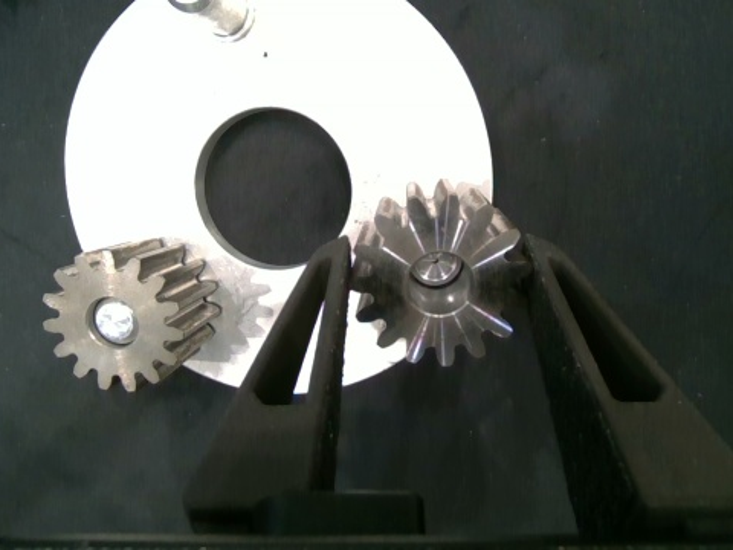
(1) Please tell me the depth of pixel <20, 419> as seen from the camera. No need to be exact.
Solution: 19cm
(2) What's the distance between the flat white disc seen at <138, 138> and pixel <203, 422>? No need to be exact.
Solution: 10cm
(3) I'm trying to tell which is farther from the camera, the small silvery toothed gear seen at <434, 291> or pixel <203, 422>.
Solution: pixel <203, 422>
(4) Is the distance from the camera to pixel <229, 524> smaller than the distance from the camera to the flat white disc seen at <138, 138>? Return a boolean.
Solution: true
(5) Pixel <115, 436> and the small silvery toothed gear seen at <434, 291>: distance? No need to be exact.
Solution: 15cm
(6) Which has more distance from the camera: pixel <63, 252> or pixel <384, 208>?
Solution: pixel <63, 252>
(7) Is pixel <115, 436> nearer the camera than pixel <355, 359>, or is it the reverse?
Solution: pixel <355, 359>
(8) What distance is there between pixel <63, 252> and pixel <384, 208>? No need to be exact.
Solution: 12cm
